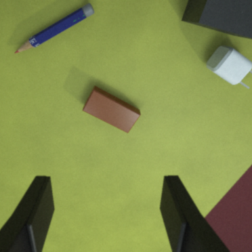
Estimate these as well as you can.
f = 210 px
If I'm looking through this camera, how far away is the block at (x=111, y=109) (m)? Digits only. 0.222
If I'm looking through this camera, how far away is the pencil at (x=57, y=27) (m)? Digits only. 0.189
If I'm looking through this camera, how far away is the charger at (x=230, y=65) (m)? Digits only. 0.194
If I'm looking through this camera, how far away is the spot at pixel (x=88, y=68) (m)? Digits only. 0.216
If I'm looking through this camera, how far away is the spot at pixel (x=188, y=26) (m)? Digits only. 0.202
